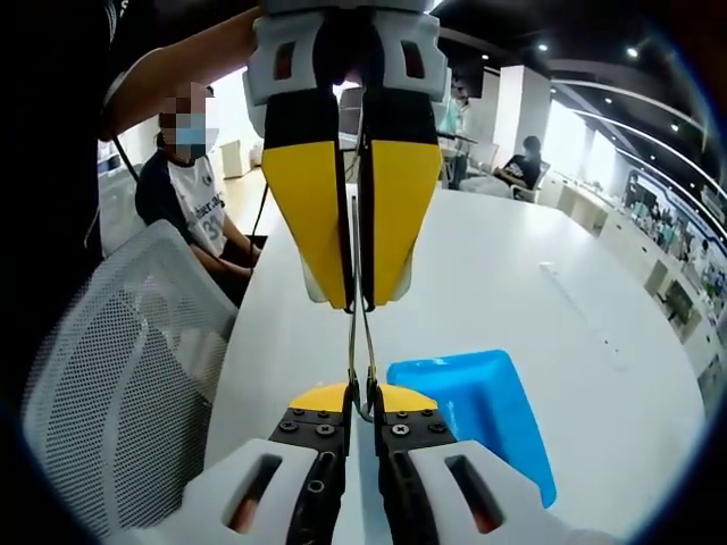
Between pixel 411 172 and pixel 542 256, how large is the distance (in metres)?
0.57

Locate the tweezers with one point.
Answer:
[356, 342]

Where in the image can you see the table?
(490, 295)

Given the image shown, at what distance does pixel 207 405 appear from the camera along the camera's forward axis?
0.20 m

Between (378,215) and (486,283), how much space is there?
366 mm

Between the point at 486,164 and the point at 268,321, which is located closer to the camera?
the point at 268,321

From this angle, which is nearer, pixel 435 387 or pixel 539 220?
pixel 435 387

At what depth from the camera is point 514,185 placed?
1.79 m

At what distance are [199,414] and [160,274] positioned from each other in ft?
0.52

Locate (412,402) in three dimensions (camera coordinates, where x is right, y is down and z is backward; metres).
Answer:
(0.019, 0.050, -0.086)

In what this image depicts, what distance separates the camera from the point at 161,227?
19.4 centimetres

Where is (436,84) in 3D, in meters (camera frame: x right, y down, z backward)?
(0.023, -0.064, -0.058)

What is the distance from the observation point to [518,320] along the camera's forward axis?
301mm

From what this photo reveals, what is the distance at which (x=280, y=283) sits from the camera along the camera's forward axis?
340 millimetres

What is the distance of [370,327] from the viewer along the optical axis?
287mm

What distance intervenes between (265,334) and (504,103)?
459.6cm

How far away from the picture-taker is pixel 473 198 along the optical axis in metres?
0.73

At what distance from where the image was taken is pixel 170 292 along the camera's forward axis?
200mm

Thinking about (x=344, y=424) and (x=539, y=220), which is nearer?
(x=344, y=424)
